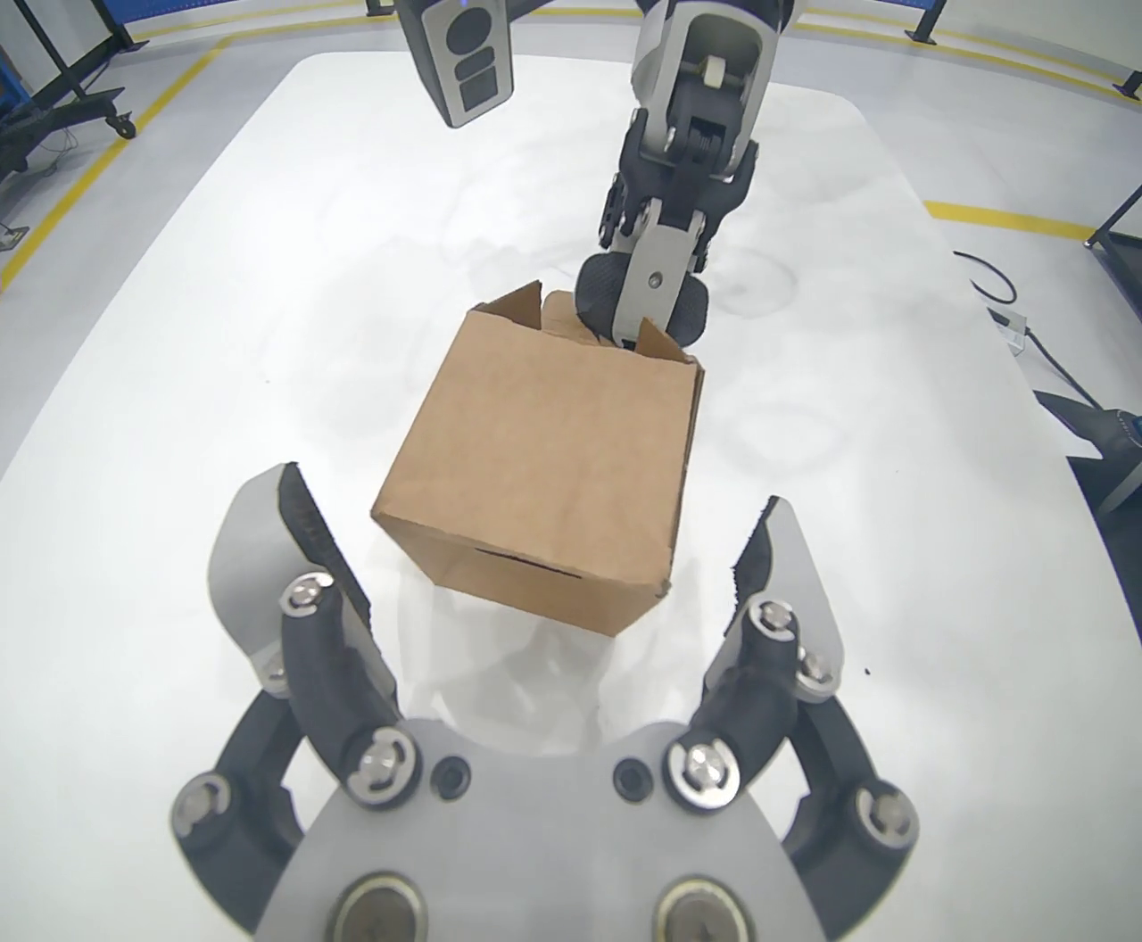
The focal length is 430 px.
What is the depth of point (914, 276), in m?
0.29
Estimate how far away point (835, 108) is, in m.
0.41
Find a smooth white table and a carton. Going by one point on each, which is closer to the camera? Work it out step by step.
Smooth white table: at (224, 313), depth ≈ 25.3 cm
Carton: at (544, 464), depth ≈ 11.7 cm
Compare the depths: 11.7 < 25.3
Closer to the camera: carton
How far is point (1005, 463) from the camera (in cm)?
22.5
